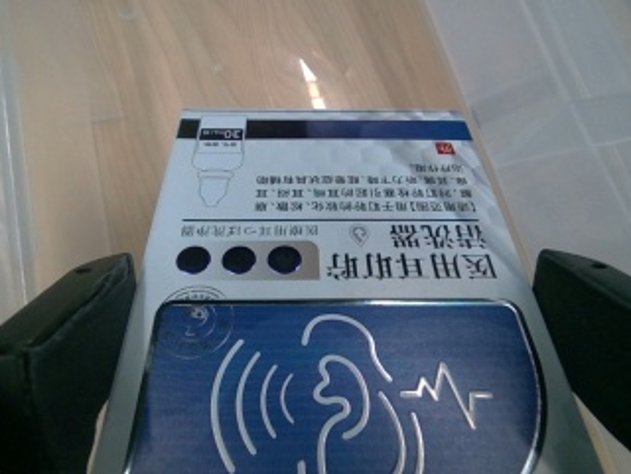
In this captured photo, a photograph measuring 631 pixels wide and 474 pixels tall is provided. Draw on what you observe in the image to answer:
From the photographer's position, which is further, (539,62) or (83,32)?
(539,62)

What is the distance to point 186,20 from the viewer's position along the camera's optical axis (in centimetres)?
23.4

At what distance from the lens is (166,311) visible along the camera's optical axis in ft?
0.259

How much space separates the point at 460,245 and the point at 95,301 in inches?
2.75

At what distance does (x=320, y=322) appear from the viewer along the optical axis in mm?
79

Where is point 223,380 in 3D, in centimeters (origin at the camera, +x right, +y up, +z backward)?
(-1.6, -2.5, -7.3)

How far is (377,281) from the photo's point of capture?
0.085m

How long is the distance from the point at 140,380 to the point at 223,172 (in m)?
0.047

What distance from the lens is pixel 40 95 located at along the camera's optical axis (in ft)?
0.678

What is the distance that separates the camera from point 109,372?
72mm

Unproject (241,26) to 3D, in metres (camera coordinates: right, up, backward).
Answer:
(-0.042, 0.119, -0.240)

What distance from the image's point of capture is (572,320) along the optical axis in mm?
79

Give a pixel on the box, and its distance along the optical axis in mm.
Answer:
(324, 297), 82 mm

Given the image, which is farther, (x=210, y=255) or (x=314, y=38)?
(x=314, y=38)

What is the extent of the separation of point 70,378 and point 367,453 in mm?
47

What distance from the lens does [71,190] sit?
197mm

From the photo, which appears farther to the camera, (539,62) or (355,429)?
(539,62)

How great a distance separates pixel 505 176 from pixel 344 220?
0.185 m
